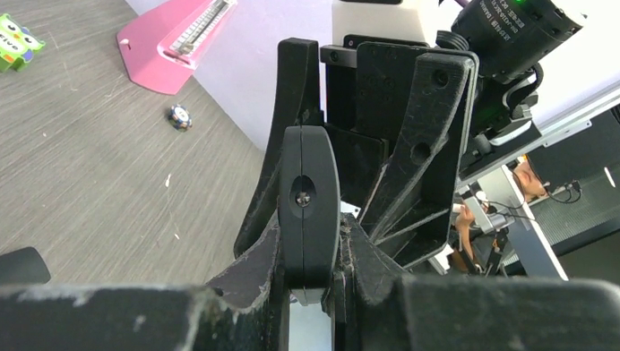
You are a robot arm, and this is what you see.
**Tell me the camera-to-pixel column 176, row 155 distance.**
Roughly 61.5cm.

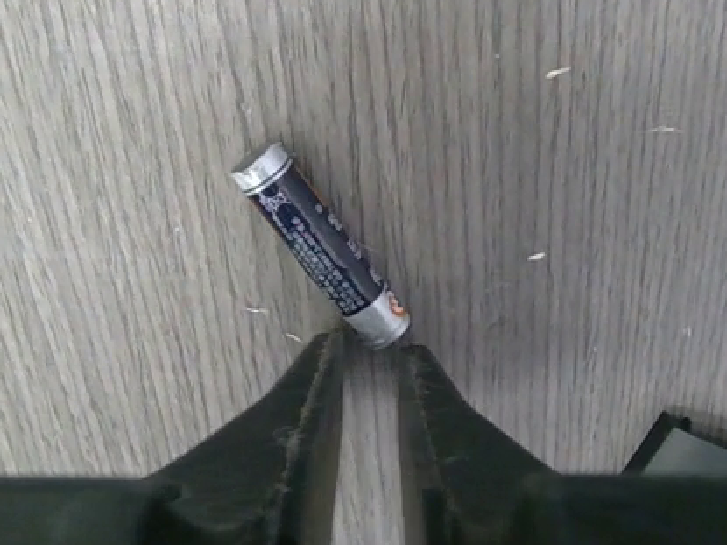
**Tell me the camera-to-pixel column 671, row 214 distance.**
Roughly 14.1cm.

